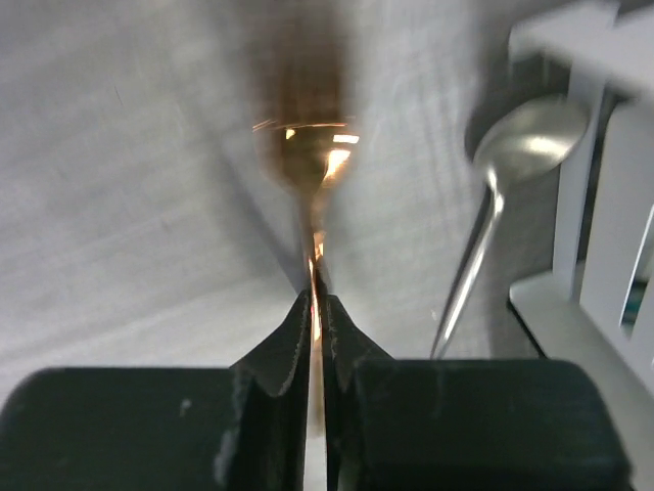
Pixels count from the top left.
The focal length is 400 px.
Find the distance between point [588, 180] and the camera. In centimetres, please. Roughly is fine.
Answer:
12 cm
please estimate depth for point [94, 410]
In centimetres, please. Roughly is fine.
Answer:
3 cm
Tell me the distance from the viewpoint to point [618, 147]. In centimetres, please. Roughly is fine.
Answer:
9 cm
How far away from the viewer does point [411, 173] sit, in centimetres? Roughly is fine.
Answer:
12 cm
